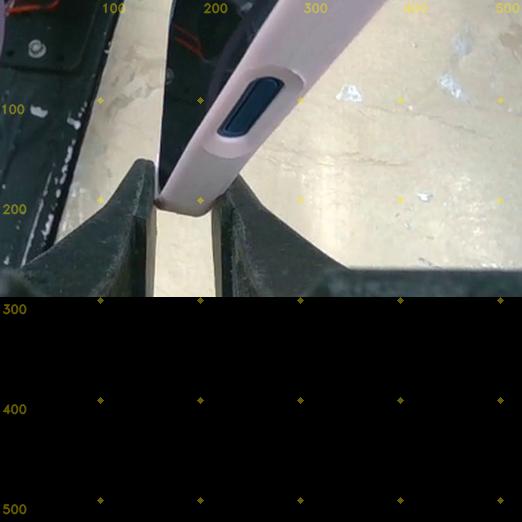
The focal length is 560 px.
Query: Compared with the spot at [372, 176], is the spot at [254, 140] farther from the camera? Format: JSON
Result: {"answer": false}
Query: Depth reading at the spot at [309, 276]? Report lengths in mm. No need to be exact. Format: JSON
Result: {"answer_mm": 77}
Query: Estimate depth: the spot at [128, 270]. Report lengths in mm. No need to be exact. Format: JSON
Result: {"answer_mm": 77}
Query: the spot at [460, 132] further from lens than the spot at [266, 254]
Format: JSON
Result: {"answer": true}
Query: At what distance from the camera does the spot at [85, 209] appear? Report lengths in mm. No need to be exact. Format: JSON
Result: {"answer_mm": 352}
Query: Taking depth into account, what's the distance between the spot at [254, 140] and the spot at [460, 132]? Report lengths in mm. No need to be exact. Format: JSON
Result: {"answer_mm": 310}
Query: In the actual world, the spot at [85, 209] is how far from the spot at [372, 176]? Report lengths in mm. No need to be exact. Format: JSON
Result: {"answer_mm": 185}
